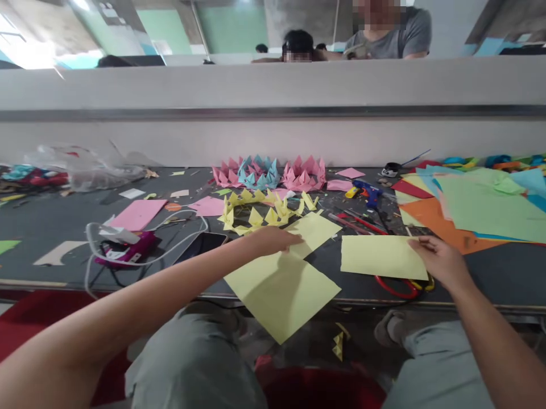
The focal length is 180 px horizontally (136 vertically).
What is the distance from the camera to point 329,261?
0.366 m

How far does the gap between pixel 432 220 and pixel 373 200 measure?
0.164 meters

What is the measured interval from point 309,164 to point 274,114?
0.475 metres

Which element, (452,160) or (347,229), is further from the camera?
(452,160)

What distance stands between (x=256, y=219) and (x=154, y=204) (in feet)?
1.178

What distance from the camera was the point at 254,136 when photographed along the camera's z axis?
0.771 metres

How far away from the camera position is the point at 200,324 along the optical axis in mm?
328

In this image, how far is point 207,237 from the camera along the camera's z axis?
0.449 metres

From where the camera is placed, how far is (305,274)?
0.346m

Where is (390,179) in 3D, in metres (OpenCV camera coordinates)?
(0.420, -0.119, 0.589)

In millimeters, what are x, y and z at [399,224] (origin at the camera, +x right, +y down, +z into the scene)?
(327, 68, 427)

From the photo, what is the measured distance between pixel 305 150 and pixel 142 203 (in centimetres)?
61.4

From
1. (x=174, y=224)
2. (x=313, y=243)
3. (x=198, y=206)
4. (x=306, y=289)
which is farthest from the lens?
(x=198, y=206)

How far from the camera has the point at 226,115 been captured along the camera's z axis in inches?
34.75

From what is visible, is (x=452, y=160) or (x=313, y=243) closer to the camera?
(x=313, y=243)

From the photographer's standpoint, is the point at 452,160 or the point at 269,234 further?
the point at 452,160

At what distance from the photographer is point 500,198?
434mm

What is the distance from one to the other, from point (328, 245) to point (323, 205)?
16.7 centimetres

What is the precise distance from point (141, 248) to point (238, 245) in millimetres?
279

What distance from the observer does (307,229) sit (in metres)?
0.446

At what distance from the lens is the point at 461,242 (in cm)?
36.7

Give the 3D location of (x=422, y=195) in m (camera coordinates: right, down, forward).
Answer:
(0.469, -0.039, 0.506)

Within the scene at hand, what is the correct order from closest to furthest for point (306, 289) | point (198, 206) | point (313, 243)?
point (306, 289) → point (313, 243) → point (198, 206)
